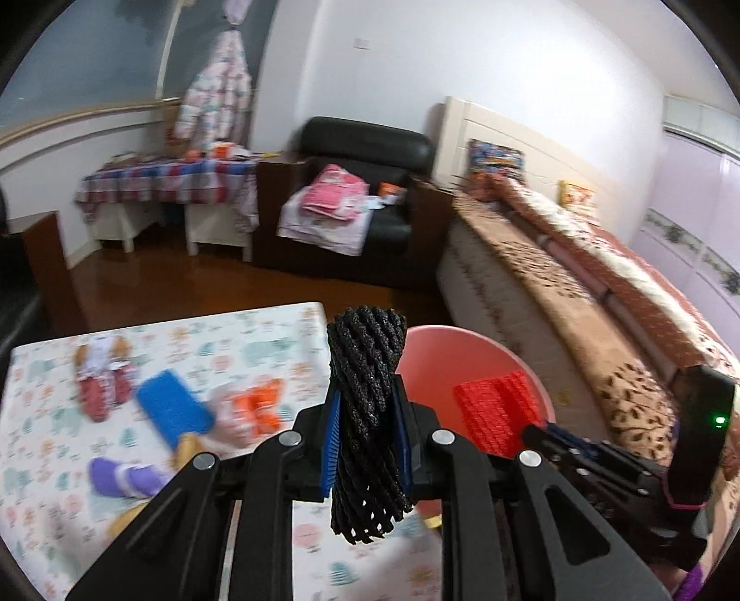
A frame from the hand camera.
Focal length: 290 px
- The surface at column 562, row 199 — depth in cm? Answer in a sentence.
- Seen from the camera, the surface at column 562, row 199 lies at a depth of 160.9 cm.
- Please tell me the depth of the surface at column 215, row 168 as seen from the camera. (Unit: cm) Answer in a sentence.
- Measured from the camera, the surface at column 215, row 168 is 108.2 cm away.
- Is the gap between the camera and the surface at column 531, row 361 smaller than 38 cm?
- No
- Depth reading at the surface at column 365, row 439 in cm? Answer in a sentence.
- In camera coordinates, the surface at column 365, row 439 has a depth of 9.5 cm.
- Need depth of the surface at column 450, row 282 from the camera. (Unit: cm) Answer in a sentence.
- Seen from the camera, the surface at column 450, row 282 lies at a depth of 122.9 cm.
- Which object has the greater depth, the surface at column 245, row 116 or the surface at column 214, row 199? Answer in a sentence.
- As for the surface at column 245, row 116 and the surface at column 214, row 199, the farther away is the surface at column 245, row 116.
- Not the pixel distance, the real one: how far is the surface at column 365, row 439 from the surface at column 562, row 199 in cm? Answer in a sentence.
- The actual distance between the surface at column 365, row 439 and the surface at column 562, row 199 is close to 226.0 cm.
